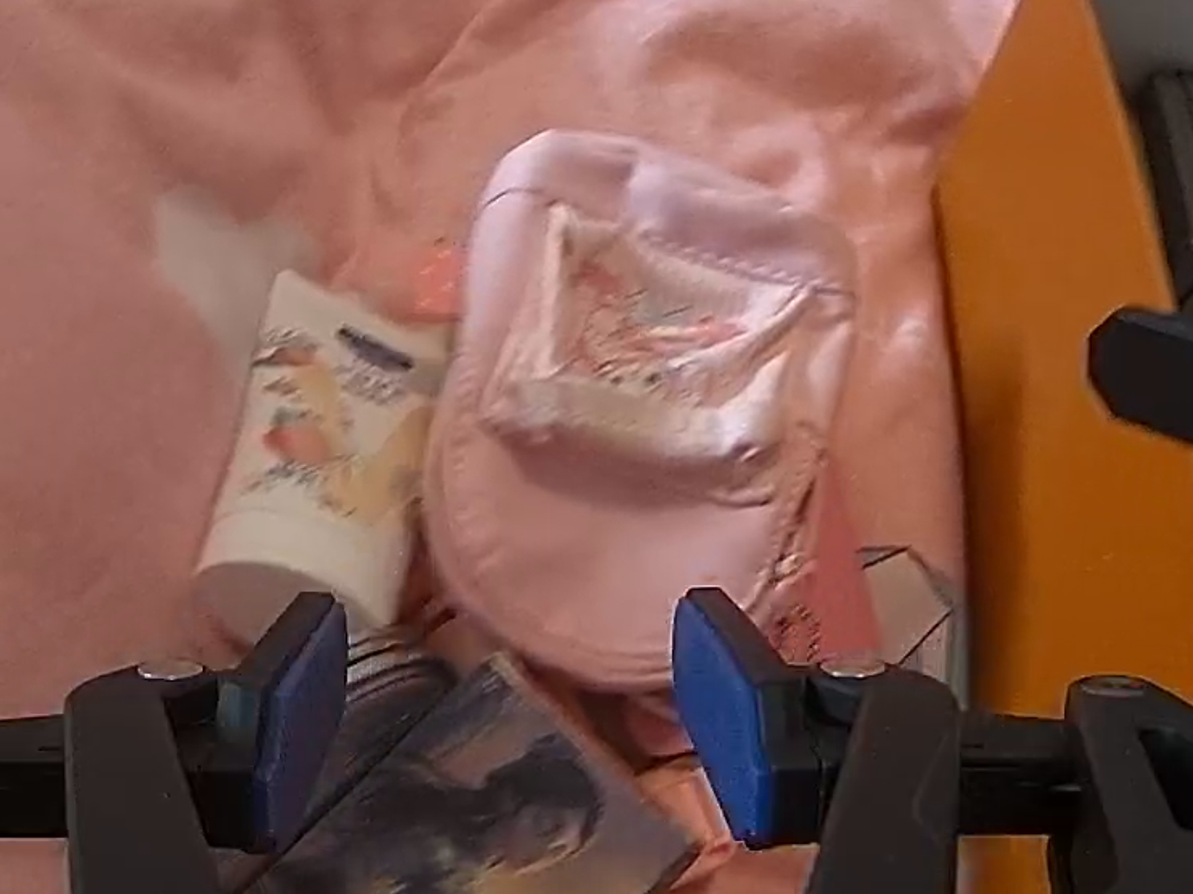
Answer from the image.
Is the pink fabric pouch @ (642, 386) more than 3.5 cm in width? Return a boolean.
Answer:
true
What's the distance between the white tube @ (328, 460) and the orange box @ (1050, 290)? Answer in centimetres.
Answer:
roughly 17.3 cm
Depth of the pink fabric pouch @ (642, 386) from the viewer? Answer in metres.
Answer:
Maybe 0.251 m.
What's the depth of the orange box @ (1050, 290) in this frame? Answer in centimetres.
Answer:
Roughly 27.1 cm from the viewpoint.
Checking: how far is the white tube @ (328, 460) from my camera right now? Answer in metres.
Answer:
Approximately 0.252 m.
